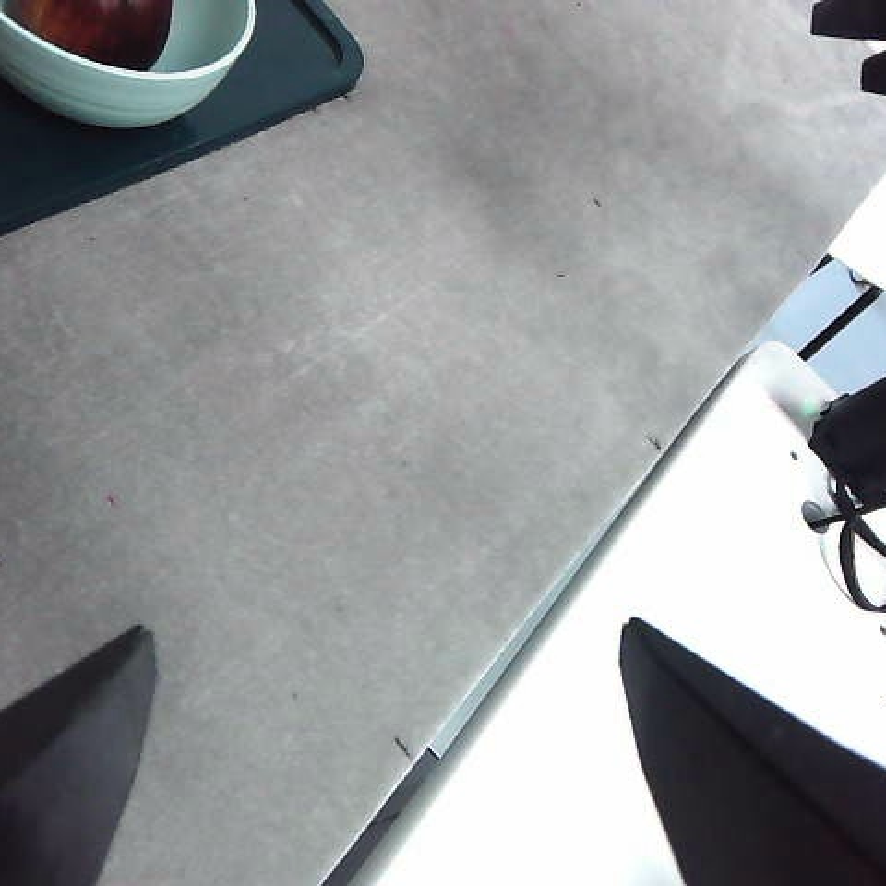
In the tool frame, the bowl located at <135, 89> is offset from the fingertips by 9.9 centimetres to the left, 8.5 centimetres up and 24.5 centimetres forward.
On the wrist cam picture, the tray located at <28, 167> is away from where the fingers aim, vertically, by 5.7 centimetres up.
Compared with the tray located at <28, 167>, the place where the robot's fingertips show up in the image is lower.
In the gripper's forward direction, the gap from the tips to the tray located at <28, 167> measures 25.5 centimetres.
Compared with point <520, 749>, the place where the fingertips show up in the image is higher.
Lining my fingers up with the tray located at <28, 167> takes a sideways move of 14.8 centimetres to the left.
